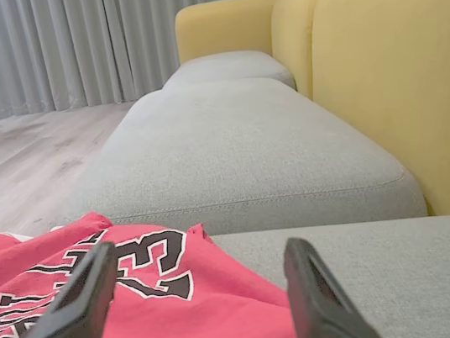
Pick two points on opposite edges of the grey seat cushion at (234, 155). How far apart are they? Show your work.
Physical size ≈ 49.6 cm
Opposite edges: (87, 168), (375, 144)
Apparent size = √((375 − 87)² + (168 − 144)²) = 289 px
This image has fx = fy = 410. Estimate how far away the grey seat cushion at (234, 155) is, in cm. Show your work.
Distance from the camera = focal length × physical size ÷ apparent size = 410 × 49.6 ÷ 289 = 70.4 cm
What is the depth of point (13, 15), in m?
3.413
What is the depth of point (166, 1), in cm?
330.7
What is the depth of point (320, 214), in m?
0.567
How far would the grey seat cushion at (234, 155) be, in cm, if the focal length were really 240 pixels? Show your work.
Distance from the camera = focal length × physical size ÷ apparent size = 240 × 49.6 ÷ 289 = 41.2 cm
